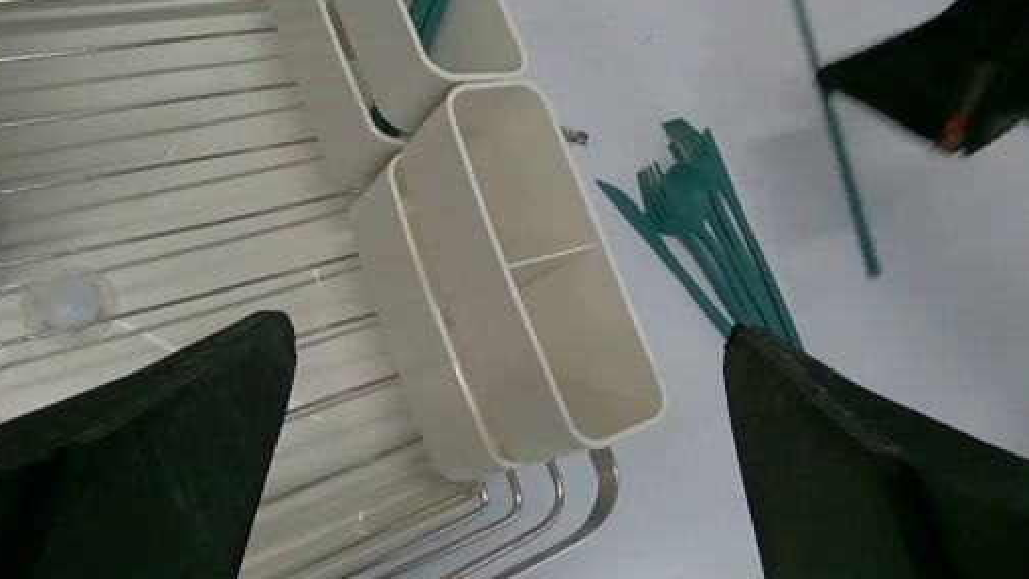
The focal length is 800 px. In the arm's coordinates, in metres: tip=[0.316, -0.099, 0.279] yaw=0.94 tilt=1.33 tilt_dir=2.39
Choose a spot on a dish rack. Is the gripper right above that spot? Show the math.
Dish rack: at (161, 193)
Spot straight below the gripper: (288, 487)
Gap right in the image ≈ -0.077 m
Gap up in the image ≈ 0.129 m
Image right, in the arm's axes = (cos(yaw), sin(yaw)) = (cos(0.94), sin(0.94)) = (0.590, 0.808)
Image up, in the arm's axes = (-sin(yaw), cos(yaw)) = (-0.808, 0.590)
Move = gap right × image right + gap up × image up = -0.077 × (0.590, 0.808) + 0.129 × (-0.808, 0.590) = (-0.150, 0.014) m
Target = tip + move = (0.316, -0.099) + (-0.150, 0.014) = (0.166, -0.085) m
Distance to move = √((-0.150)² + 0.014²) = 0.151 m
Lined up (within 0.02 m)? 0.151 ≥ 0.02, so no
